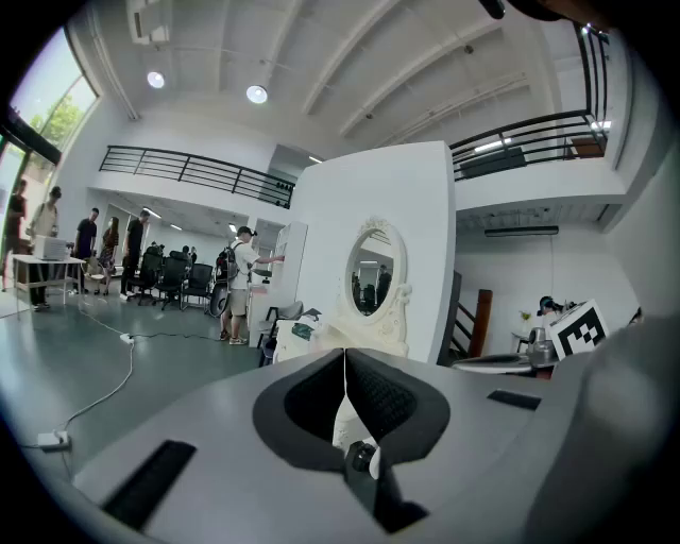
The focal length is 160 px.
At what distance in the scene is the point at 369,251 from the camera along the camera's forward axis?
1.08 metres

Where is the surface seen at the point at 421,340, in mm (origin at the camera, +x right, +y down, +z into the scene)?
(366, 322, 662)

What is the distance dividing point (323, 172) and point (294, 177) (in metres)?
2.81

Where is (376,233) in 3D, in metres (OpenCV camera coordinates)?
(0.228, -0.248, 1.021)

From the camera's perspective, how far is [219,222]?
3.75 m

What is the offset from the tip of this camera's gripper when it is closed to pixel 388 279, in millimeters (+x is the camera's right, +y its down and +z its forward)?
(258, -2, 784)

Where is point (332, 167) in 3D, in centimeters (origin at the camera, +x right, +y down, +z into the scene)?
(-14.1, -149.3, 206.7)

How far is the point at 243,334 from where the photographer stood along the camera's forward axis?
85.17 inches

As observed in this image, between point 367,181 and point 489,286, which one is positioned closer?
point 367,181

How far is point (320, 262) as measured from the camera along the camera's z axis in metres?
1.70

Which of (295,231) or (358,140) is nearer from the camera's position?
(295,231)

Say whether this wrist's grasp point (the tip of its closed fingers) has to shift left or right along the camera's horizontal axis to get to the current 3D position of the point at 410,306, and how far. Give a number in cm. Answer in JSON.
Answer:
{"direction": "right", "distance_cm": 33.2}

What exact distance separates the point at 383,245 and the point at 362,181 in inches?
28.68

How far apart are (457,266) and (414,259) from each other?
8.344 feet

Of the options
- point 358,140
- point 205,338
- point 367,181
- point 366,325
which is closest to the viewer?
point 366,325

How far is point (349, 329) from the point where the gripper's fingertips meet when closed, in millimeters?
949

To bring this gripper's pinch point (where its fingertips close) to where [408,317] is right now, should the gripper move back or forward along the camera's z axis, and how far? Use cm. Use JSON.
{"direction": "forward", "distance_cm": 63.3}

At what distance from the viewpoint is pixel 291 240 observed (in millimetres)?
2225

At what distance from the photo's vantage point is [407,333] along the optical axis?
2.390ft

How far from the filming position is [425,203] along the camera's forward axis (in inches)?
29.89

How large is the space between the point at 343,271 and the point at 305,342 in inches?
22.93

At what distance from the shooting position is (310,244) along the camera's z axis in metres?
2.07

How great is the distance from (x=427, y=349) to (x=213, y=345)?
234.0 centimetres

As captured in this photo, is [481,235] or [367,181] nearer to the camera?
[367,181]

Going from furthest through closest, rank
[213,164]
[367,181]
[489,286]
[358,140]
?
[358,140], [213,164], [489,286], [367,181]

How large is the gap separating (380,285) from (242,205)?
13.292 feet

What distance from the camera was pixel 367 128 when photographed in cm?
418.8
